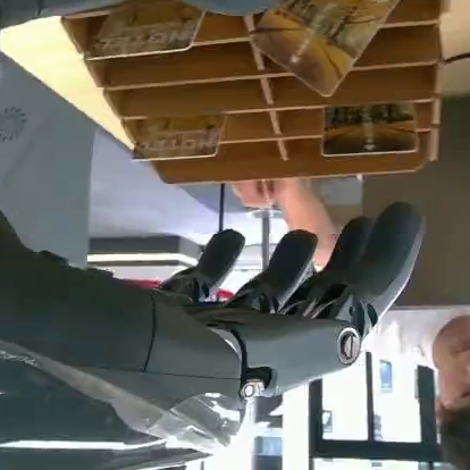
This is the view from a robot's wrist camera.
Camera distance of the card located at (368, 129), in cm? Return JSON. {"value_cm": 28.5}
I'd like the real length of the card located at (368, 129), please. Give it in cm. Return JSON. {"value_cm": 5.3}
